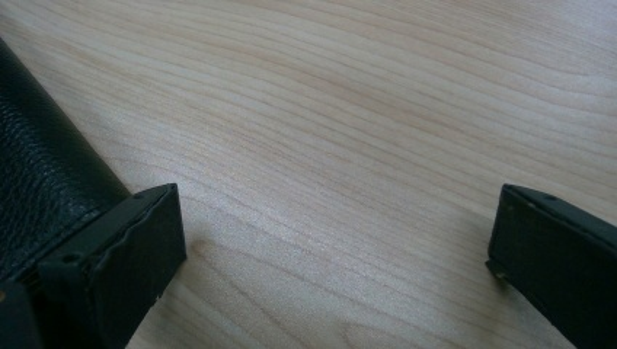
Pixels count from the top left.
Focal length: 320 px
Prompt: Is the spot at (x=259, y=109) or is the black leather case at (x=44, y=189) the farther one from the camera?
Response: the spot at (x=259, y=109)

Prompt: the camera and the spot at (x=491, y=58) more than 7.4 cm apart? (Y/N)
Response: Y

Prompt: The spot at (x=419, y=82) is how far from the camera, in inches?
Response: roughly 4.9 in

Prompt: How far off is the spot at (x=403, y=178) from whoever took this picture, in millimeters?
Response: roughly 105 mm

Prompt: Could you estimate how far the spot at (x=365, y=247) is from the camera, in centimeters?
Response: roughly 9.5 cm

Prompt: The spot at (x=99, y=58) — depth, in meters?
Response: roughly 0.131 m

